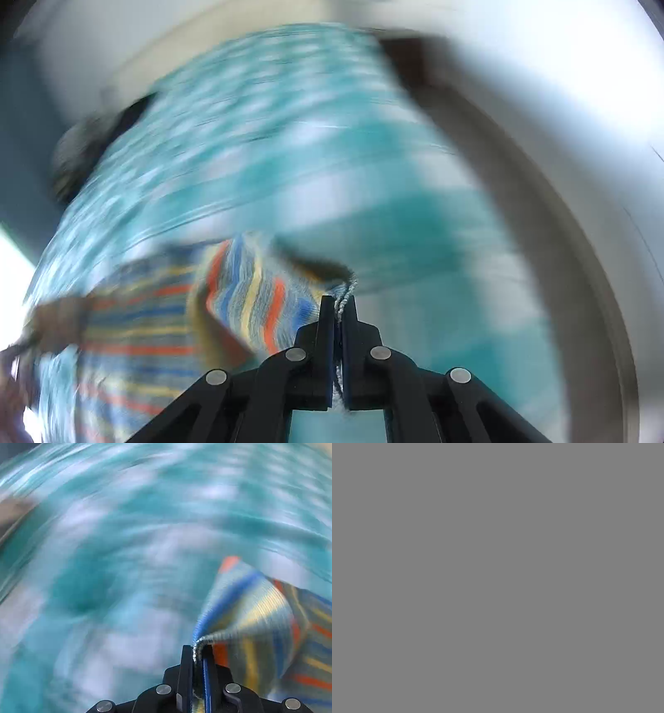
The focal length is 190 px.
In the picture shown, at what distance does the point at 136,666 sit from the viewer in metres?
0.178

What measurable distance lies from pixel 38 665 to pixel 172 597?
17.8 cm

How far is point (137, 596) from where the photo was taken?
0.221 metres

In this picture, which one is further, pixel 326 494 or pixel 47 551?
pixel 326 494

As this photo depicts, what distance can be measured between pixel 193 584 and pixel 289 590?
0.153 metres

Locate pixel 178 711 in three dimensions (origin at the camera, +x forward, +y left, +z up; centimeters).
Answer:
(6.1, -0.3, -5.0)

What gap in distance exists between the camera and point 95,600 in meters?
0.214

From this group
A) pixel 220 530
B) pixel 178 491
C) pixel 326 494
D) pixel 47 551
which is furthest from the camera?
pixel 326 494

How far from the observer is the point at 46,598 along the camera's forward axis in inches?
8.28

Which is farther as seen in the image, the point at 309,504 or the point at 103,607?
the point at 309,504

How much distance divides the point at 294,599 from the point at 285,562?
7.5 centimetres

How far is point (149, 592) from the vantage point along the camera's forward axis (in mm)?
225

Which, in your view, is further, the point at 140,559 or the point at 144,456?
the point at 144,456

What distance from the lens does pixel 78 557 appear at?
24.3cm

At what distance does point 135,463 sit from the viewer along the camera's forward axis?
41.9 cm

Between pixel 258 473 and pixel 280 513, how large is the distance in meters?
0.252

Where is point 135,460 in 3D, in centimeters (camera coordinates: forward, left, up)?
(43.6, 9.0, 31.1)

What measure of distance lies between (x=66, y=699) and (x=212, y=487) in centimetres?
44.6

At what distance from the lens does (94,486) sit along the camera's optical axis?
34.0 centimetres

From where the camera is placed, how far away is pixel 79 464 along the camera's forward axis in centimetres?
40.9

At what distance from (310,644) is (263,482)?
481 mm

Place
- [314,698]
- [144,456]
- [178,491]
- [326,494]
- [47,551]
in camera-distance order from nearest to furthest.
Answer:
[314,698]
[47,551]
[178,491]
[144,456]
[326,494]

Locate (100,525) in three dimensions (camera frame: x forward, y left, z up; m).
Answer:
(0.271, 0.099, 0.079)
